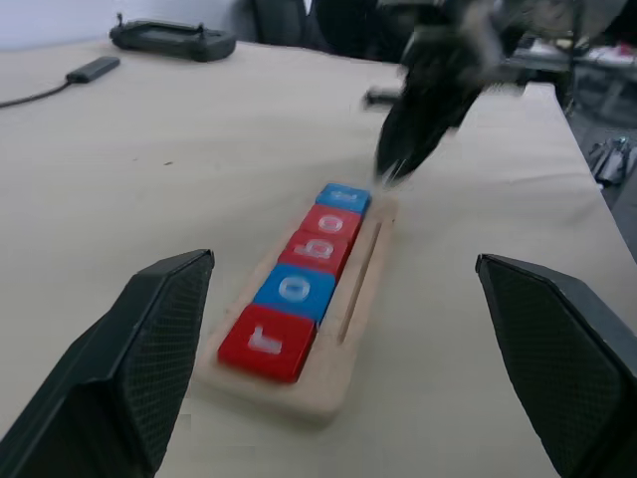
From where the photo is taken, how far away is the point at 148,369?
6.4 centimetres

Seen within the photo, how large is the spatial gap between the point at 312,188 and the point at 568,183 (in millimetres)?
228

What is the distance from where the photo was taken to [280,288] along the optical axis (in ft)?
0.593

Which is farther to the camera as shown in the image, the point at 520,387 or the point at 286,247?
the point at 286,247

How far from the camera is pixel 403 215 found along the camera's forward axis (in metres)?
0.275

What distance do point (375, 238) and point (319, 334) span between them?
0.280ft

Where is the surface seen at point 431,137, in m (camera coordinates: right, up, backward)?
(0.072, 0.066, -0.249)

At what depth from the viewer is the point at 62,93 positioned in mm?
439

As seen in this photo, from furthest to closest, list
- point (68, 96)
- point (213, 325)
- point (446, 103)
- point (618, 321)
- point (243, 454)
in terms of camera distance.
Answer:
point (68, 96) > point (446, 103) > point (213, 325) > point (243, 454) > point (618, 321)

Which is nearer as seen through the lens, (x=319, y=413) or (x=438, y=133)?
(x=319, y=413)

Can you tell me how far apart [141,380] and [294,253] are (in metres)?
0.144

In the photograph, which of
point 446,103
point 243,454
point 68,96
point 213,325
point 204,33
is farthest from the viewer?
point 204,33

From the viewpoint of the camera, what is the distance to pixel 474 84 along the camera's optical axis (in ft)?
0.758

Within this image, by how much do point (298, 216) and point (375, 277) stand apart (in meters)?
0.077

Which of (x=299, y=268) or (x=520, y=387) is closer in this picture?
(x=520, y=387)

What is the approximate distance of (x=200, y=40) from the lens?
572 millimetres

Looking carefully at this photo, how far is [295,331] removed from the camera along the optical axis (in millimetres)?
160

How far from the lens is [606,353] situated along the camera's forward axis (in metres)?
0.060

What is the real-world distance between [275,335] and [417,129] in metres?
0.162

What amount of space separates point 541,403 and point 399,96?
0.726ft

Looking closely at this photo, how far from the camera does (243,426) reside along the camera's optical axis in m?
0.138

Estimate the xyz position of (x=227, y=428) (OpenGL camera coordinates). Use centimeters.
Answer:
(-3.2, -6.6, -13.7)

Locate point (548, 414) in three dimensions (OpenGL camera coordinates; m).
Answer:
(0.043, -0.033, -0.073)
